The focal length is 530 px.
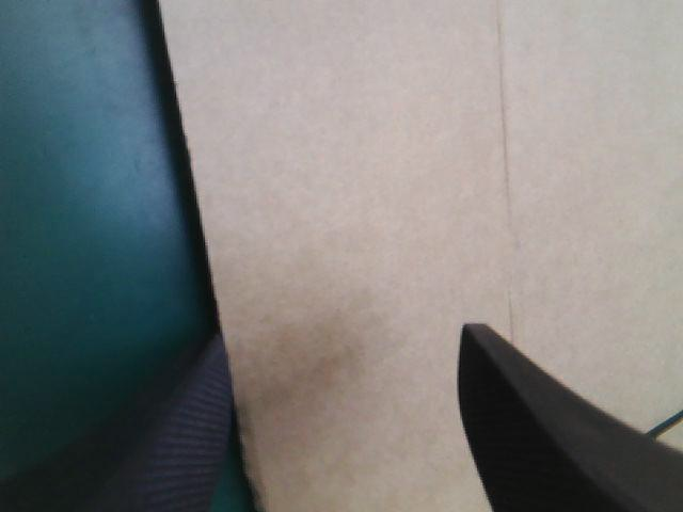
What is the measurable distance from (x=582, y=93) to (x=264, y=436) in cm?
16.1

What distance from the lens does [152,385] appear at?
93 mm

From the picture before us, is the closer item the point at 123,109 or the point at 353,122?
the point at 123,109

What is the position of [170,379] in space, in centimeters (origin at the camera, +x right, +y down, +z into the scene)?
(-3.0, 2.7, 9.4)

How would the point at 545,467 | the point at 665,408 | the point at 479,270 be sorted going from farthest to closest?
the point at 665,408 → the point at 479,270 → the point at 545,467

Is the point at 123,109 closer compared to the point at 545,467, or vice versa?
the point at 545,467

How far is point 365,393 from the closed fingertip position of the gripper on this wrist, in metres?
0.05

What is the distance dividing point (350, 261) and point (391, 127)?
0.04 metres

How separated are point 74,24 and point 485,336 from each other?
111mm

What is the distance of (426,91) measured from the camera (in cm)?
16.3

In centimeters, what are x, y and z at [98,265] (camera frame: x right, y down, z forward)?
(-5.6, 0.8, 12.6)

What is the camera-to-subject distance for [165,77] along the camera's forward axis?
127mm

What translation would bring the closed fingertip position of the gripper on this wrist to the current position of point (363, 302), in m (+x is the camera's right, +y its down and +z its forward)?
(0.006, -0.009, 0.041)

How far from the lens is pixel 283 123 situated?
0.14m

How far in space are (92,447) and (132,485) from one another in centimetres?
1.1

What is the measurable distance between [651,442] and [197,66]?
11.8cm

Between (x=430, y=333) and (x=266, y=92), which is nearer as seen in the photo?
(x=266, y=92)

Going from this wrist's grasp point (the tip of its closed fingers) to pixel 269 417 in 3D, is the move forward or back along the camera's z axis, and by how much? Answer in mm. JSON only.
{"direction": "forward", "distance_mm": 31}

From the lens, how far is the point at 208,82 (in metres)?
0.13

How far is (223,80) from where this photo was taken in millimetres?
134

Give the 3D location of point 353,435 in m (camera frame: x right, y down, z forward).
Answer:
(0.005, 0.064, 0.165)

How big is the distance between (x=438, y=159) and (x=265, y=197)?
59 millimetres

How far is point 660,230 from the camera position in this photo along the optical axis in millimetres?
227

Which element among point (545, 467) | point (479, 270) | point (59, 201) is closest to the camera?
point (545, 467)

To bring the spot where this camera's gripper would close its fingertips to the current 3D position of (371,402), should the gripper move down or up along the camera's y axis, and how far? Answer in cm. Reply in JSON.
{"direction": "down", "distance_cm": 2.3}

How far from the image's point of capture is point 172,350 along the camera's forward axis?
0.444ft

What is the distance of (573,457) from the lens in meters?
0.07
